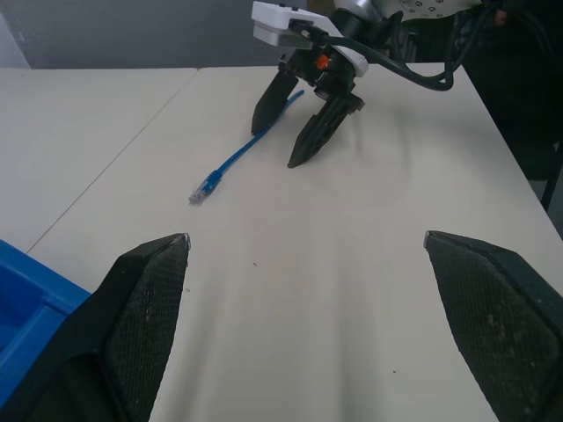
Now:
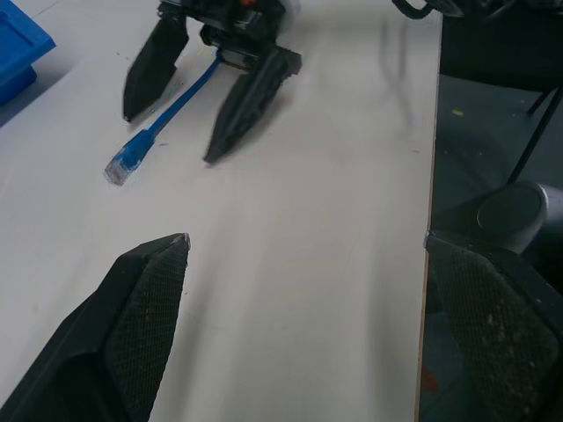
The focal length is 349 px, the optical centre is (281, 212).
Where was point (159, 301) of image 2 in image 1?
on the gripper
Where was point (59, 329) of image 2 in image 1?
on the gripper
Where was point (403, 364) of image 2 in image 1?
out of view
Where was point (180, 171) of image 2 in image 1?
out of view
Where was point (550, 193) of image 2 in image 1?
out of view
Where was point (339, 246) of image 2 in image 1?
out of view
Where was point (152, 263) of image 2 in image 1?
on the gripper
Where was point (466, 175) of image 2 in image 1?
hidden
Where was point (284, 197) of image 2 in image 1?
out of view
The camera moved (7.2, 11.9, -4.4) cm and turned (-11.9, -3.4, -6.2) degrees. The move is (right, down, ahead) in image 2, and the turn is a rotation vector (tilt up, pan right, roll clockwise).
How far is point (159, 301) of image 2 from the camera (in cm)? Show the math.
Same point in image 1: it moves with the camera, so can't triangulate
Depth by eye ~ 7.7 cm
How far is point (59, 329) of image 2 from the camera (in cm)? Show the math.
Same point in image 1: it moves with the camera, so can't triangulate
Depth by eye ~ 6.1 cm
